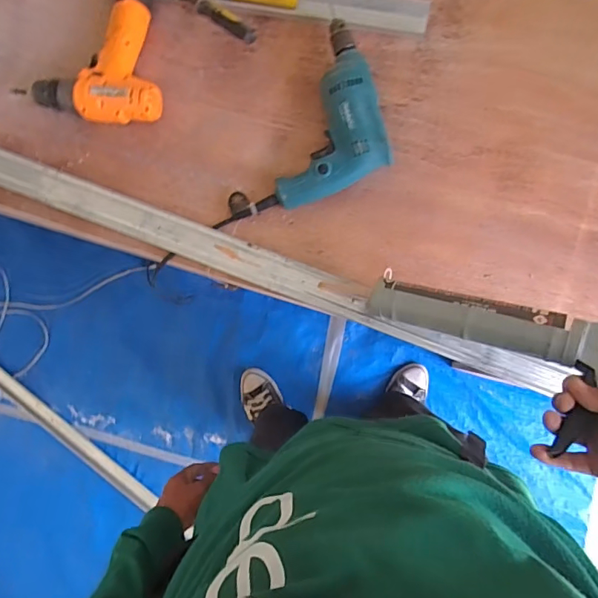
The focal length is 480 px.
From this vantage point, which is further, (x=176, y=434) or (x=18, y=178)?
(x=176, y=434)

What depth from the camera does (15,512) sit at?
1.371 metres

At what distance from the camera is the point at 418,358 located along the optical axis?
52.94 inches

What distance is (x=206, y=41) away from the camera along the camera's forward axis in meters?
0.707

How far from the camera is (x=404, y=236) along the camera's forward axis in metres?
0.681

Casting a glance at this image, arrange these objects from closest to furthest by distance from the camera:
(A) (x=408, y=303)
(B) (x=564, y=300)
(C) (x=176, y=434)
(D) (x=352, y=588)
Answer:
(D) (x=352, y=588)
(A) (x=408, y=303)
(B) (x=564, y=300)
(C) (x=176, y=434)

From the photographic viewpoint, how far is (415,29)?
69.2cm

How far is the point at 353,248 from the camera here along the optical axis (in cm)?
67.5

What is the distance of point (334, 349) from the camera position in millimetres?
1367

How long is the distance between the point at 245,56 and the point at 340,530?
2.157 feet

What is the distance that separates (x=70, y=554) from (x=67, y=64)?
1263mm

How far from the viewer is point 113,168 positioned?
2.309ft

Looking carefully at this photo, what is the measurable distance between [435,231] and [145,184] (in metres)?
0.427

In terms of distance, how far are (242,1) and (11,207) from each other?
454mm

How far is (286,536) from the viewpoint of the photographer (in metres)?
0.282

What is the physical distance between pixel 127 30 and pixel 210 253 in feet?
1.093

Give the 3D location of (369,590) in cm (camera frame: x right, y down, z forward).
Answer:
(3.6, 14.9, 24.3)

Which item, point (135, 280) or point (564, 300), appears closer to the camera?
point (564, 300)

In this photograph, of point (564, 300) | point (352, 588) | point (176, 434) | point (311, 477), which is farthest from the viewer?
point (176, 434)

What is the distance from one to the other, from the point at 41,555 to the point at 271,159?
131.9 cm

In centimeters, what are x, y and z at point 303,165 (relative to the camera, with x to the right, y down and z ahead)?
(0.6, -19.5, 69.7)

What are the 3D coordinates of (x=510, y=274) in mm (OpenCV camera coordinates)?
(295, -34, 664)

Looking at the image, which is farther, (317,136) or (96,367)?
(96,367)
